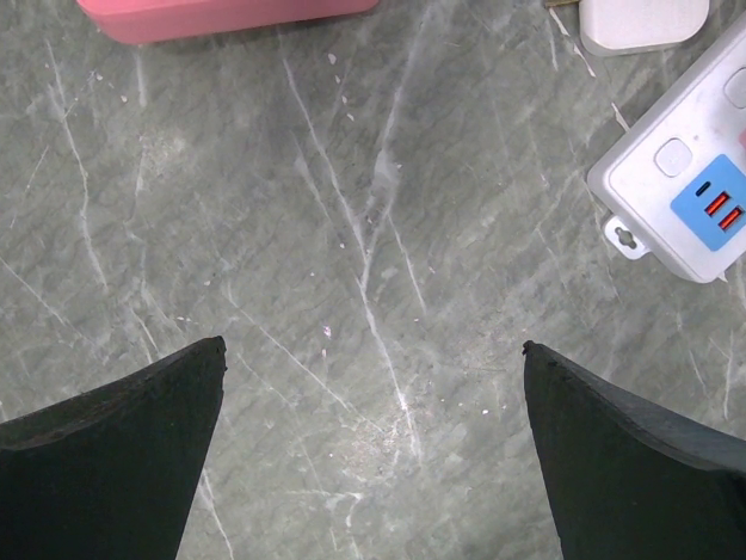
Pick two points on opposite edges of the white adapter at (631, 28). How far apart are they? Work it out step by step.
Physical size ≈ 5.5 cm
Opposite edges: (580, 28), (700, 28)
Size in pixels = 700 - 580 = 120 px
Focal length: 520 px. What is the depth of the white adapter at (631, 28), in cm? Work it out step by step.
Distance from the camera = focal length × physical size / size in pixels = 520 × 5.5 / 120 = 23.8 cm
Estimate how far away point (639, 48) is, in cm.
24.7
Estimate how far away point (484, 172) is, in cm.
27.1
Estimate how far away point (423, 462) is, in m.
0.31
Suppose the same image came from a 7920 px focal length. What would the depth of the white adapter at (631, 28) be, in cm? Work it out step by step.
Distance from the camera = focal length × physical size / size in pixels = 7920 × 5.5 / 120 = 363.0 cm
